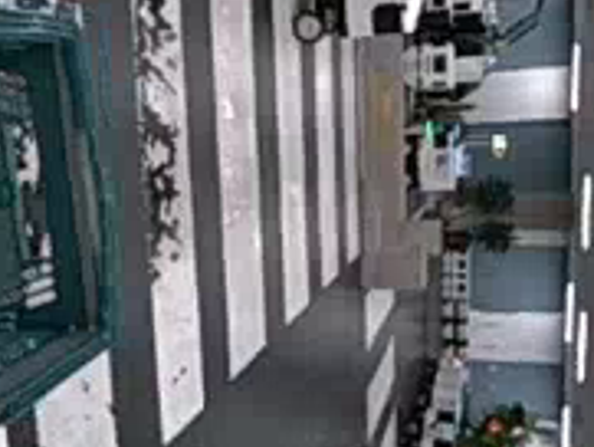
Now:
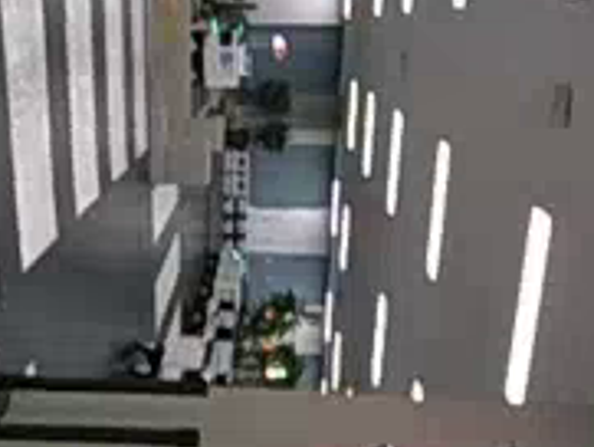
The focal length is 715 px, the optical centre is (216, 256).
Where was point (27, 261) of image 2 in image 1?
[236, 368]
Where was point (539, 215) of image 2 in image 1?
out of view
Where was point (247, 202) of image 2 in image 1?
[468, 305]
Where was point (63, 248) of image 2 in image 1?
[271, 355]
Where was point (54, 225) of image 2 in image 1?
[263, 333]
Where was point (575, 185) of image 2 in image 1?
out of view
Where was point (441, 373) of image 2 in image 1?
out of view
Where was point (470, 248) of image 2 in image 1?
out of view
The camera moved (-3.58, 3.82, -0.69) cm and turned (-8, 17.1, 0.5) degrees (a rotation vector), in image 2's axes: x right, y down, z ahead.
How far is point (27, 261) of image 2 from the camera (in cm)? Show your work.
In image 1: (236, 368)
Lens distortion: small
Corrected for the turn = (236, 368) rotated by (8, -17.1, -0.5) degrees = (19, 270)
Parallax in y = 270 - 261 = 9 px, too small to triangulate
Depth ≈ 331.1 cm
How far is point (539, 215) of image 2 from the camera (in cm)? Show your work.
In image 1: out of view, so can't triangulate
Depth ≈ 405.2 cm
